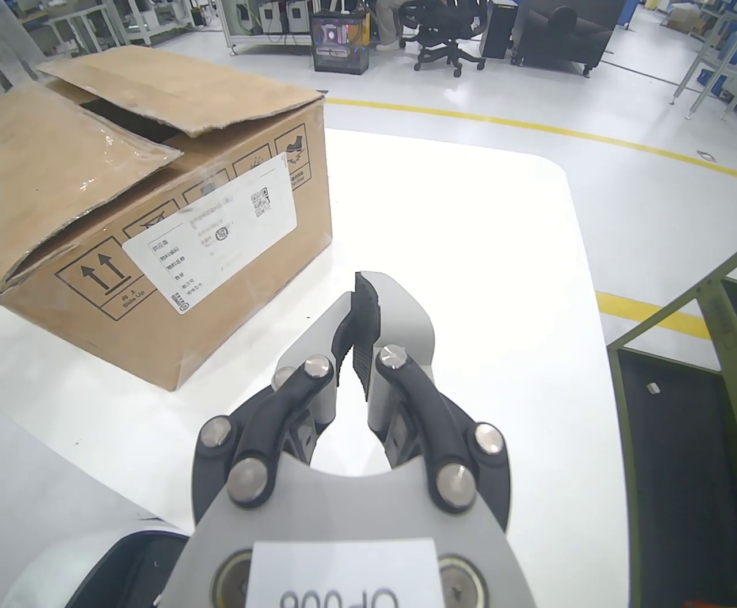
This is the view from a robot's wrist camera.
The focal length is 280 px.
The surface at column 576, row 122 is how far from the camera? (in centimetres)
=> 184.9 cm
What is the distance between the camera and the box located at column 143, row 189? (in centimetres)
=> 16.0 cm
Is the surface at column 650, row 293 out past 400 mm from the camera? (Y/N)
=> Y
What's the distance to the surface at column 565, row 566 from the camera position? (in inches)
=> 6.8 in
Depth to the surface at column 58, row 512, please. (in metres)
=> 0.680 m
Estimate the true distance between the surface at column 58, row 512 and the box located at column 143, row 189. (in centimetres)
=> 107.5 cm
